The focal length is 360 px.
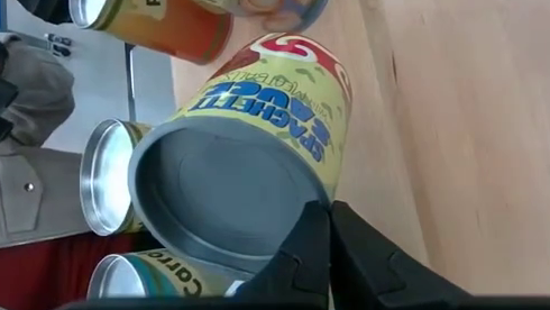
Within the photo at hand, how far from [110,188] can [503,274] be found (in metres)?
0.293

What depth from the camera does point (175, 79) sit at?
341 mm

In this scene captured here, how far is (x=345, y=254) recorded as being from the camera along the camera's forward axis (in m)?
0.077

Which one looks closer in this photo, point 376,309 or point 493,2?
point 376,309

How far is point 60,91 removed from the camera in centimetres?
61.6

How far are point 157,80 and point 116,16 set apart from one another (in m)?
1.948

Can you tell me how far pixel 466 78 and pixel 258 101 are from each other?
0.272m

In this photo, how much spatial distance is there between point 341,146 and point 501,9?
0.270 metres

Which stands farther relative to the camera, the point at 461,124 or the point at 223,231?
the point at 461,124

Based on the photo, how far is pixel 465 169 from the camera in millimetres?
304

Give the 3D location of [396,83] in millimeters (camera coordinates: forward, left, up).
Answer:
(351, -119, 69)

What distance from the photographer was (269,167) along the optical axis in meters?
0.111

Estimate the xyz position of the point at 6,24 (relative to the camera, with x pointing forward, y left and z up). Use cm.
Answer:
(272.5, 193.2, 94.2)

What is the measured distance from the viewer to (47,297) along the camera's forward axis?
61.0 centimetres

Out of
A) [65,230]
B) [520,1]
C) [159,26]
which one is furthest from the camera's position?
[65,230]

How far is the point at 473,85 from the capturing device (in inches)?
11.99

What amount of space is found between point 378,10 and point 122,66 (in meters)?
2.339

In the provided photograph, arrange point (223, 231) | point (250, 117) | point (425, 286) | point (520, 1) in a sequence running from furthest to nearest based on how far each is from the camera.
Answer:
point (520, 1) > point (223, 231) > point (250, 117) > point (425, 286)

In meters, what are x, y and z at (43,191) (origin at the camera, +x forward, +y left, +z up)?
(0.681, 0.417, -0.066)

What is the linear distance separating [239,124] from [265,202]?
0.033 meters

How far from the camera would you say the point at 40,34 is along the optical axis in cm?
288.9

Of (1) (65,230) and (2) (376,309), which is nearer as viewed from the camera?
(2) (376,309)

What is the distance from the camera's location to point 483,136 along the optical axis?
0.973 ft
